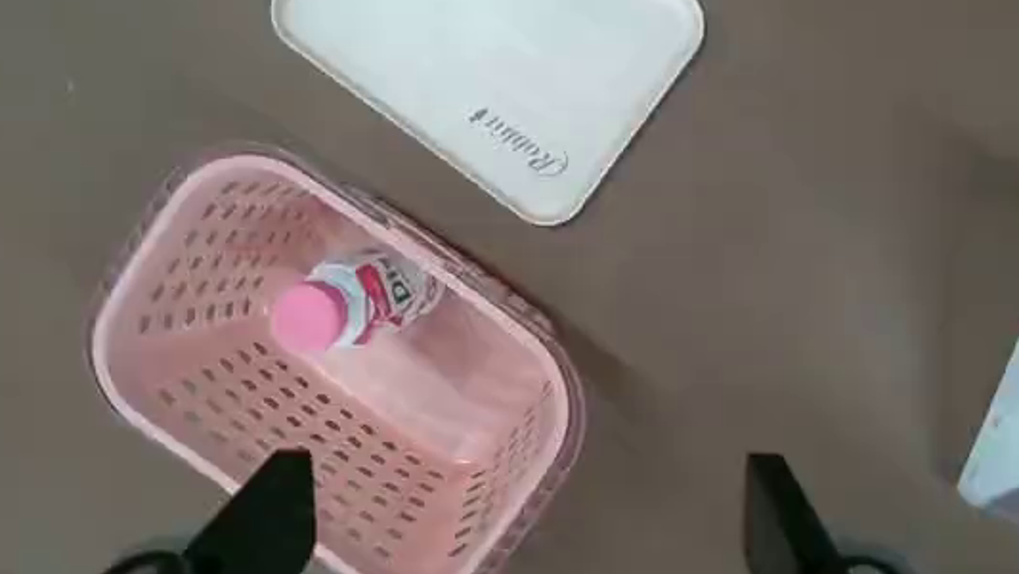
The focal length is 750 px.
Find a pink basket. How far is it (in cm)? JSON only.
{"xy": [440, 427], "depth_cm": 61.7}
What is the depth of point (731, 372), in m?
0.599
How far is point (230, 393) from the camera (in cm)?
53.6
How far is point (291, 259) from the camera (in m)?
0.614
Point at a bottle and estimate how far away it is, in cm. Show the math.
Position in the image: (368, 293)
Opposite edges: (343, 261), (366, 342)
Size in the image = √((366 − 343)² + (342 − 261)²) = 84 px
True size ≈ 5.2 cm
Distance from the camera = focal length × true size / size in the image = 750 × 5.2 / 84 = 46.4 cm
